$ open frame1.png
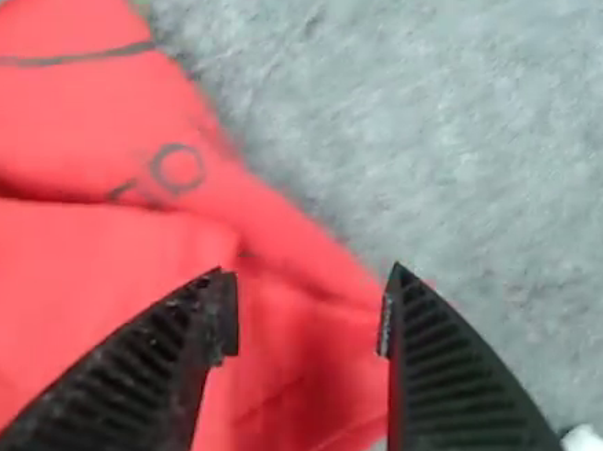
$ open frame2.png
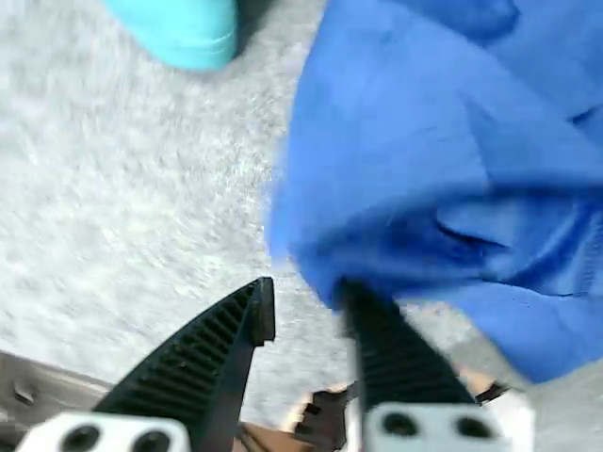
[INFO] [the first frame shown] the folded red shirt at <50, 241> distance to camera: 0.147 meters
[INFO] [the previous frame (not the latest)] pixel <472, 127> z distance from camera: 0.191 meters
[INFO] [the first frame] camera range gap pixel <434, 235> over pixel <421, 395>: 0.100 meters
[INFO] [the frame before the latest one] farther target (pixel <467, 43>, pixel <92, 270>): Pixel <467, 43>
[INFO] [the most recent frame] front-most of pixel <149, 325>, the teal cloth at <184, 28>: The teal cloth at <184, 28>
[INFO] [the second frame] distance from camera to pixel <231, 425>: 0.095 meters
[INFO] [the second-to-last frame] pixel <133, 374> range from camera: 0.100 meters
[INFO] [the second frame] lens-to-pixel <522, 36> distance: 0.175 meters
